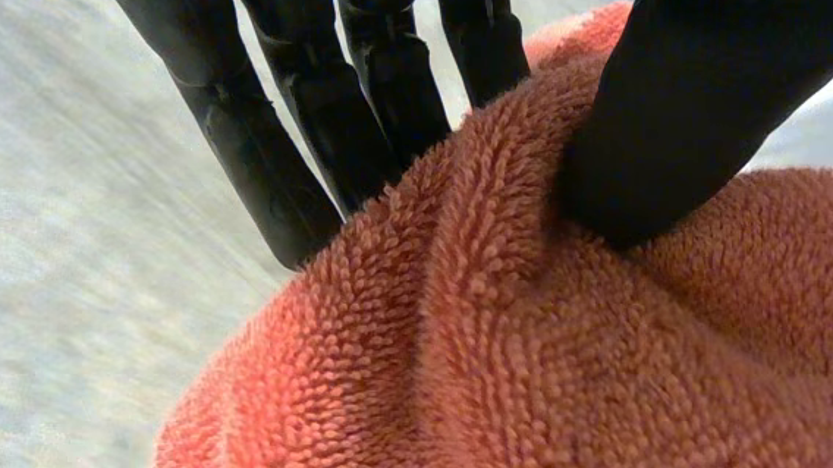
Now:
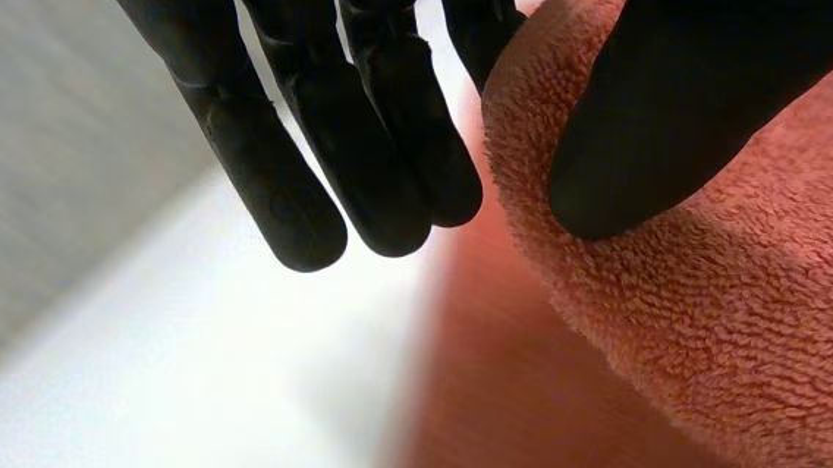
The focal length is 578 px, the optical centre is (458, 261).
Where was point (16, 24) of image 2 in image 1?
[120, 292]
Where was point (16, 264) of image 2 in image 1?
out of view
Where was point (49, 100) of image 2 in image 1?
[147, 353]
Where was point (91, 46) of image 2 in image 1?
[182, 296]
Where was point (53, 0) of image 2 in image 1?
[150, 265]
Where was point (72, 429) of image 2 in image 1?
out of view
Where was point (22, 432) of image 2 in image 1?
out of view
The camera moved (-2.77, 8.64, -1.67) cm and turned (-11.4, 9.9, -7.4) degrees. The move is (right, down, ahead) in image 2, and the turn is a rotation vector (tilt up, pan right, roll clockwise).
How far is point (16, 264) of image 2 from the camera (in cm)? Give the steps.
Same point in image 1: out of view, so can't triangulate
Estimated depth ≈ 54.4 cm
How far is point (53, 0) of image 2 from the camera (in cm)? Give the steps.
Same point in image 1: (150, 265)
Lens distortion: small
Without the rotation = (150, 265) rotated by (11.4, -9.9, 7.4) degrees = (6, 89)
Parallax in y = 89 - 0 = 89 px
Pixels from centre = 89 - 261 = -172 px
Depth = (focal length · move down - pixels from centre · move ahead) / parallax = (578 · 8.64 - (-172) · (-1.67)) / 89 = (4993.92 - 287.24) / 89 = 4706.68 / 89 = 52.9 cm
